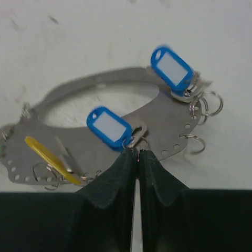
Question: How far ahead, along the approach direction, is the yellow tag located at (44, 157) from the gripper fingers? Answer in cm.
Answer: 1.2

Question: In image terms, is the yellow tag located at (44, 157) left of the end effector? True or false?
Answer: True.

